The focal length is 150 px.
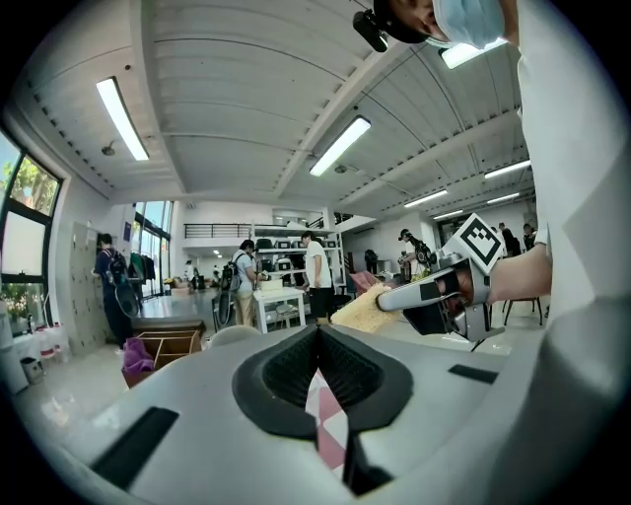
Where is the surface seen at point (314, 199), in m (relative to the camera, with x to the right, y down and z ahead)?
(-0.070, -1.393, 3.822)

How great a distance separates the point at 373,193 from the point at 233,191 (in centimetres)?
340.5

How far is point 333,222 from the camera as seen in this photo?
3925 millimetres

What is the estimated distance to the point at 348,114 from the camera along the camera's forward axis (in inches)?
58.11

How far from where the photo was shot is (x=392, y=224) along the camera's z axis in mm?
5141

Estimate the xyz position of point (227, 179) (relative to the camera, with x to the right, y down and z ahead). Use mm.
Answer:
(-1749, -1435, 2493)

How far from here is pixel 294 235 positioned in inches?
129.54

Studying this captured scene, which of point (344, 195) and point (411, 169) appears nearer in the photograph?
point (411, 169)

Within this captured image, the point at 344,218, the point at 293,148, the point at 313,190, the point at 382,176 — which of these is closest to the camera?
the point at 293,148

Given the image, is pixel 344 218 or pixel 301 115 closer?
pixel 301 115

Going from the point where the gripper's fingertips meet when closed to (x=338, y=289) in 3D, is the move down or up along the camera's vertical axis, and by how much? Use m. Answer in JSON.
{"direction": "down", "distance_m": 0.738}

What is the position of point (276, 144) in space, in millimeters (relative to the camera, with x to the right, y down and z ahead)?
(-590, -1587, 1876)

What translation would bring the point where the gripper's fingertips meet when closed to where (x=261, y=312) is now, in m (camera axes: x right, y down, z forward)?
(-0.644, 0.644, 1.492)

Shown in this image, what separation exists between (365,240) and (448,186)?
136.32 inches

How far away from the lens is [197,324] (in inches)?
77.72

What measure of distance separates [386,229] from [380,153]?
11.594 ft

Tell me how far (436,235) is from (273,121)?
6.496 meters

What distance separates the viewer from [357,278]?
2.769m

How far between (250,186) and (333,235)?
2245mm

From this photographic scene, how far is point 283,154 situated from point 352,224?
378.9 centimetres

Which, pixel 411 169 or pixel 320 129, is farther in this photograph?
pixel 411 169

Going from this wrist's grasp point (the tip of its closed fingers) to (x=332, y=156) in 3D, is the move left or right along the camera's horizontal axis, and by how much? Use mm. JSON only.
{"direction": "right", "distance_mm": 212}

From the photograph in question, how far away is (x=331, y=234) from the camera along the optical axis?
3726 millimetres

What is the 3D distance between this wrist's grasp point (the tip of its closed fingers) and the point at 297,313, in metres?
2.182

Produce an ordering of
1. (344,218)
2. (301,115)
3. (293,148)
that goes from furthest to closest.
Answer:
(344,218) → (293,148) → (301,115)

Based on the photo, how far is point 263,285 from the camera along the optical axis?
7.095ft

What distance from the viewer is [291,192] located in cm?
345.6
